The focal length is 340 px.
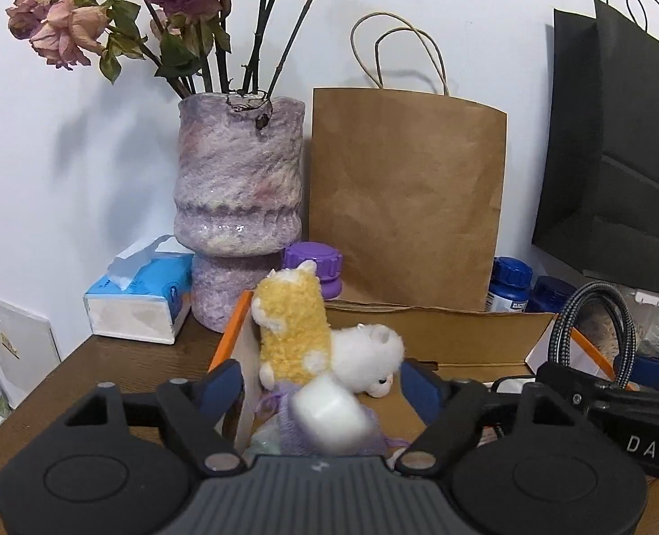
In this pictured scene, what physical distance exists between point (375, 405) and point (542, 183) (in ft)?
1.088

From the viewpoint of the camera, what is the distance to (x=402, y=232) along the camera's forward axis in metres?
0.318

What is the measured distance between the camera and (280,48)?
330 millimetres

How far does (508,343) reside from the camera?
31.2 cm

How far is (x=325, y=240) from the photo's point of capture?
1.154 ft

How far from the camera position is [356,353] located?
0.818ft

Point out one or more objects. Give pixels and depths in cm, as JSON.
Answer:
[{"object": "open cardboard box", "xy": [436, 336], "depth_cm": 30.4}, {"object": "cup", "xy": [331, 415], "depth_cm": 12.2}]

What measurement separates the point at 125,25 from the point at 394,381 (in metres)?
0.429

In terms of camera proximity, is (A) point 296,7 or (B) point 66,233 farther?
(B) point 66,233

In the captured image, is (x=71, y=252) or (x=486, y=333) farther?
(x=71, y=252)

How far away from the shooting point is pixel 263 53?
333 millimetres

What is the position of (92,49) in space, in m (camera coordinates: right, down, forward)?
(-0.195, -0.186, 0.181)

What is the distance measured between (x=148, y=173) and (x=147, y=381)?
11.33 inches

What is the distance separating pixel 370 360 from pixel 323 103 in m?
0.245

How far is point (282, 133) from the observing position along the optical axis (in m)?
0.275

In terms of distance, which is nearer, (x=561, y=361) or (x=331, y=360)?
(x=561, y=361)

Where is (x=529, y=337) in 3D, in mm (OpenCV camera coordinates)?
(217, 73, 311)

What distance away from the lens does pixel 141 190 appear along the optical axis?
0.409 metres
